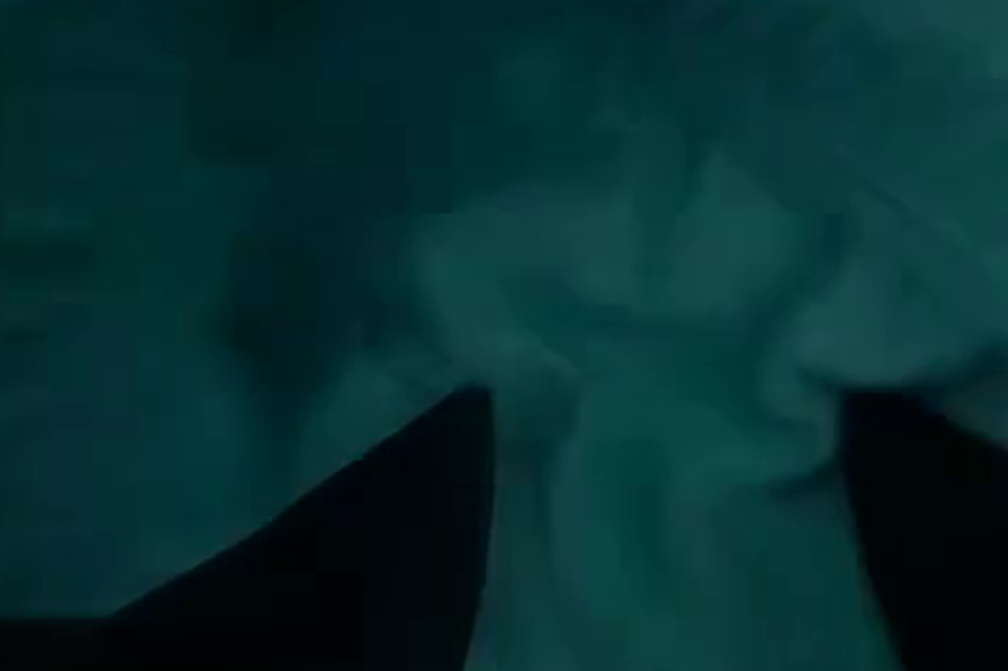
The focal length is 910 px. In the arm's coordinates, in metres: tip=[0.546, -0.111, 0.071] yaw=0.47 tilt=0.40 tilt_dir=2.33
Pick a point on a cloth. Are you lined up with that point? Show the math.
Cloth: at (655, 371)
Going straight down, the gripper lands at: (682, 419)
Offset right in the picture ≈ -0.004 m
Offset up in the picture ≈ 0.007 m
Picture right, in the arm's axes = (cos(yaw), sin(yaw)) = (cos(0.47), sin(0.47)) = (0.892, 0.453)
Picture up, in the arm's axes = (-sin(yaw), cos(yaw)) = (-0.453, 0.892)
Move = offset right * picture right + offset up * picture up = -0.004 * (0.892, 0.453) + 0.007 * (-0.453, 0.892) = (-0.007, 0.004) m
New position = tip + move = (0.546, -0.111) + (-0.007, 0.004) = (0.539, -0.107) m
Distance to move = sqrt((-0.007)^2 + 0.004^2) = 0.008 m
Lined up (within 0.02 m)? 0.008 < 0.02, so yes
